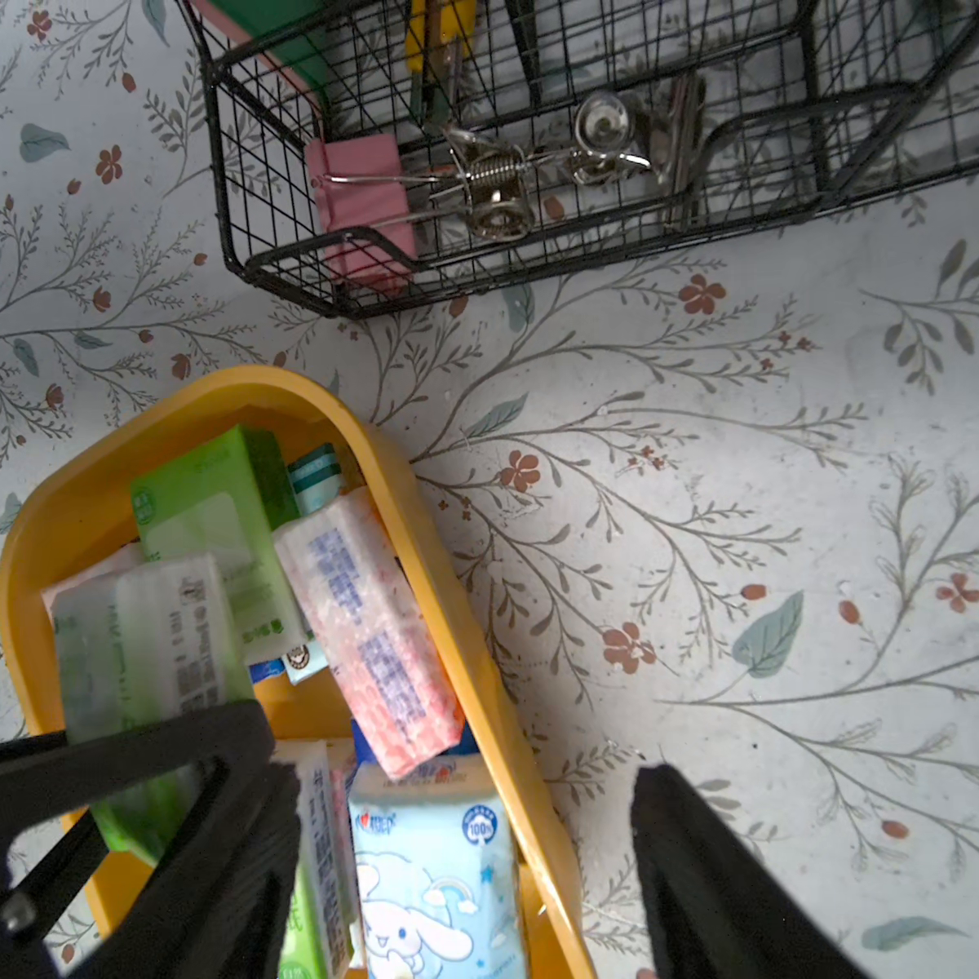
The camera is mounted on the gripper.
(1) Which way and how far, horizontally and vertically, to line the fingers up with the pale blue packet at pixel <433, 834>? I need it in inches.
Solution: 0.5 left / 3.2 down
(2) Compute the lateral displacement of the green packet at pixel <215, 501> from the center of the fingertips. I need it in inches.
Solution: 3.6 left
(3) Teleop check — nudging the hand 0.8 inches forward, would it still be short of the pale blue packet at pixel <433, 834>?
Solution: Yes.
(4) Given the gripper's current pointing direction, how far ahead of the fingertips is the green packet at pixel <215, 501>? I need it in inches.
Solution: 4.1
